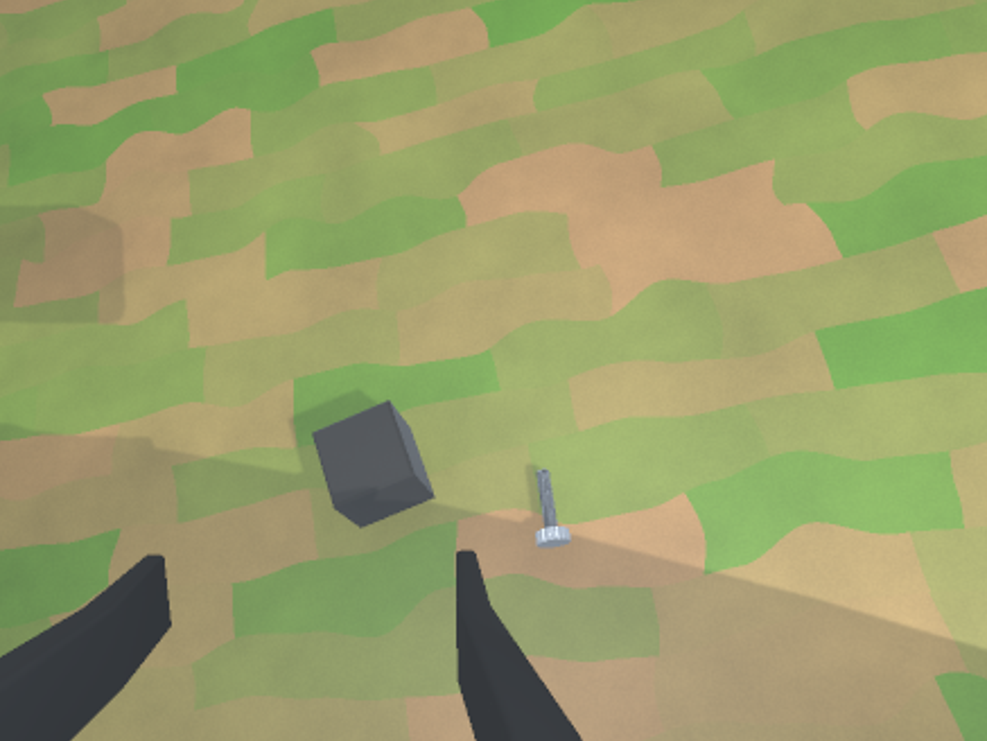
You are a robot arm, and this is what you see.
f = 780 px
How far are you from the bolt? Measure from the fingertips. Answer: 8.1 cm
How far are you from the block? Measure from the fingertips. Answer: 6.5 cm
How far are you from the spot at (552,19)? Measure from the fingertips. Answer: 24.0 cm
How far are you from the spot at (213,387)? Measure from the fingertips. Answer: 13.3 cm
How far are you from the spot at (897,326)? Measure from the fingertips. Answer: 18.0 cm
